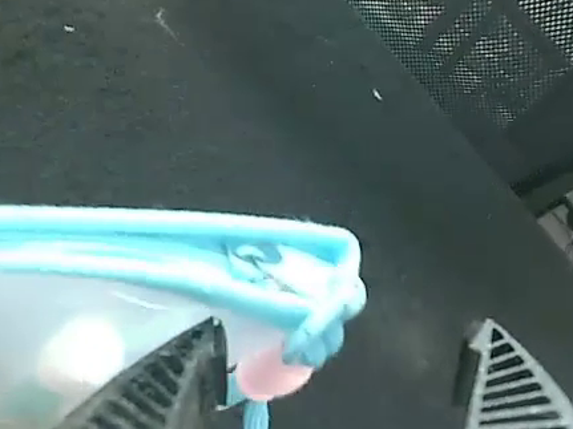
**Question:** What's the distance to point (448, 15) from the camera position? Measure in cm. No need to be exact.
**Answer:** Around 60 cm.

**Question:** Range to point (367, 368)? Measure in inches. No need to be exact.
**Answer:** Around 14 in.

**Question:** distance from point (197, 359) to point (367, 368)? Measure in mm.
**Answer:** Around 268 mm.

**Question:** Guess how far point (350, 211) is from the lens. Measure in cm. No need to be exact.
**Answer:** Around 42 cm.

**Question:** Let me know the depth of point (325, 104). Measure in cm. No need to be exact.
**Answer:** Around 47 cm.

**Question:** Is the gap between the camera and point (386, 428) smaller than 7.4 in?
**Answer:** No.

